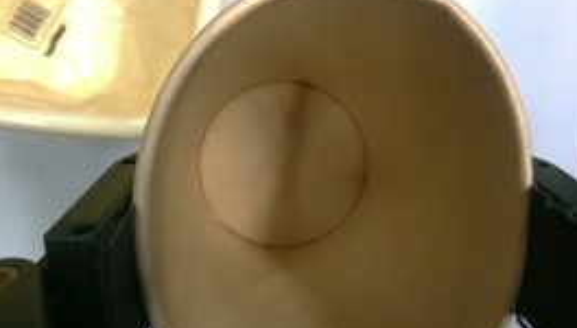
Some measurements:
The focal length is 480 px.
Query: Is the paper cup at 328,197 less than 100 mm from the camera? Answer in JSON.
Result: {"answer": false}
Query: Judging from the image, how far is the point at 390,246 from the paper cup at 328,197, in mm? A rough figure will do. Answer in JSON.
Result: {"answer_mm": 39}
Query: Out of the point at 123,27 and the point at 208,224, which one is the farther away? Answer in JSON.
Result: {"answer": "point at 123,27"}
Query: How far off is the point at 387,99 from the point at 499,305, in mm? A rough figure will do. Answer in JSON.
Result: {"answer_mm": 46}
Query: If I drew a straight line from the point at 208,224 to the point at 123,27, how long would it be, in mm? A rough figure will do. Answer in JSON.
Result: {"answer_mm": 219}
Query: Which of these is closer to the viewer: the point at 213,121 or the point at 387,99? Answer in JSON.
Result: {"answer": "point at 387,99"}
Query: Estimate the distance from the camera to the point at 390,246. Answer in mm. A rough figure will do. Answer in JSON.
Result: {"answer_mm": 107}
